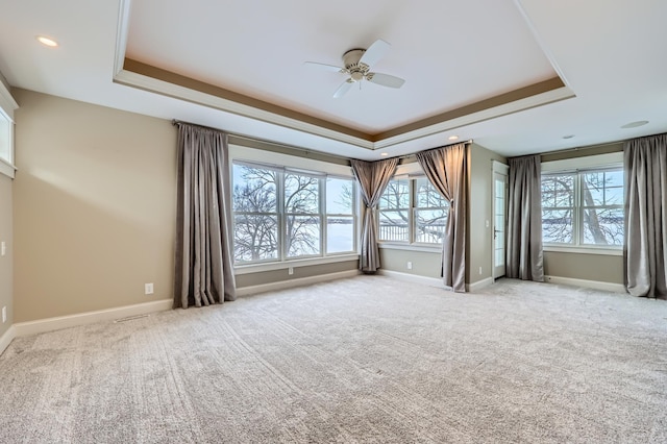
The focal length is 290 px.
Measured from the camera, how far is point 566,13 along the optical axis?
5.84ft

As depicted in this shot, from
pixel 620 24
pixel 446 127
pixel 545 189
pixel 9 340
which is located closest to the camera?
pixel 620 24

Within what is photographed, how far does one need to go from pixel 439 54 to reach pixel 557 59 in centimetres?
93

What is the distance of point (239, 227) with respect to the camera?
4.45 m

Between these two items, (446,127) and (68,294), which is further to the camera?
(446,127)

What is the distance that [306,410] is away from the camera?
69.5 inches

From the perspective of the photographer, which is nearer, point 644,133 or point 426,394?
point 426,394

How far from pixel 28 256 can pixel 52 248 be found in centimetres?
19

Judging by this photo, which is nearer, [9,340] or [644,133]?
[9,340]

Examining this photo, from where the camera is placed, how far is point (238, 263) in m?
4.38

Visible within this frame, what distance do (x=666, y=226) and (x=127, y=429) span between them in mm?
6557

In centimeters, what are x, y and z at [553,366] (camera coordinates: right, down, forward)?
(177, 116, 229)

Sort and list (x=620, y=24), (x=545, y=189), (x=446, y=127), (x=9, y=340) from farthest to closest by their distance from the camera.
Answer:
(x=545, y=189), (x=446, y=127), (x=9, y=340), (x=620, y=24)

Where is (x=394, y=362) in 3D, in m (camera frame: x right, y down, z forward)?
(0.51, 1.16, 2.37)

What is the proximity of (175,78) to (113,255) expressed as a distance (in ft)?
6.99

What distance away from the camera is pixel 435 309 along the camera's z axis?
3771 millimetres

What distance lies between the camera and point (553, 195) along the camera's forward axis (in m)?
5.48

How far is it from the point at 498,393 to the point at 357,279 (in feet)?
11.9

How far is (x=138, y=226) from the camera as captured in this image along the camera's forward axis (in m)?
3.49

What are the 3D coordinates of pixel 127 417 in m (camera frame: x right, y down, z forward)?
(-1.21, 1.15, 1.68)

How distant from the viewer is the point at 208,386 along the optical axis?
79.0 inches

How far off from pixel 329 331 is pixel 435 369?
1126 millimetres

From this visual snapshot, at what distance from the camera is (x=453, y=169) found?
4797 mm
